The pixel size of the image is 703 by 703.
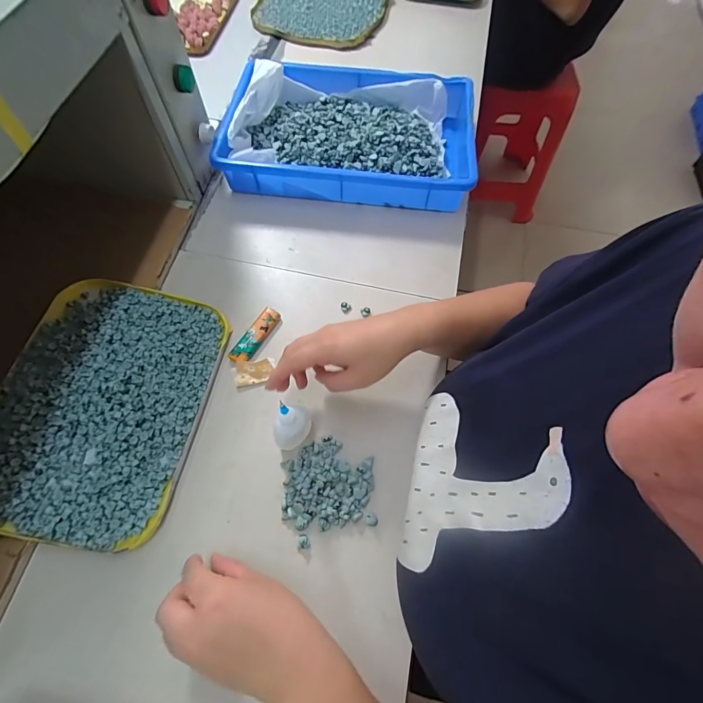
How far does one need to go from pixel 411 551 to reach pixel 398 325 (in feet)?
0.611

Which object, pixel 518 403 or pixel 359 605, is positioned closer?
pixel 518 403

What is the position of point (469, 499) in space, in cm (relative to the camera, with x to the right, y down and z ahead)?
(8.6, 10.8, 27.6)

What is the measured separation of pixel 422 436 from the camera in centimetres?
34.7

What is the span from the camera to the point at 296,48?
2.421ft

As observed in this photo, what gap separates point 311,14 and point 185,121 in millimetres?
509

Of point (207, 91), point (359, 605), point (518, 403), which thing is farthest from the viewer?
point (207, 91)

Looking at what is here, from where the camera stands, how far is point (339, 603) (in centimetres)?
35.0

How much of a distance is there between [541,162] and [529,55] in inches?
15.21

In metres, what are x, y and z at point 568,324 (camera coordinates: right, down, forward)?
(0.160, -0.020, 0.277)

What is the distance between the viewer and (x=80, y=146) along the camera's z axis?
454 mm

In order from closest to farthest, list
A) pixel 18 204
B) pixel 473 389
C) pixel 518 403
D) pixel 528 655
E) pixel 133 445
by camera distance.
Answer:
1. pixel 528 655
2. pixel 518 403
3. pixel 473 389
4. pixel 133 445
5. pixel 18 204

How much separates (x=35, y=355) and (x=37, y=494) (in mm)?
147

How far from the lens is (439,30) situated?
897mm

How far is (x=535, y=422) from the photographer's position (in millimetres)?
259

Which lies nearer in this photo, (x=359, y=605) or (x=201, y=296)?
(x=359, y=605)

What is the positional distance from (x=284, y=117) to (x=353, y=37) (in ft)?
0.982

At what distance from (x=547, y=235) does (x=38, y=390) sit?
185.7 centimetres

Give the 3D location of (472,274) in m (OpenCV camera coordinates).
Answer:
(0.570, -0.364, 1.764)

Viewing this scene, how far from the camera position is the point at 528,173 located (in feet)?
5.720

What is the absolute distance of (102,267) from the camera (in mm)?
557

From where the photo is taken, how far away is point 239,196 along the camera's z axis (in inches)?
22.07

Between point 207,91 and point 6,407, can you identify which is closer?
point 6,407
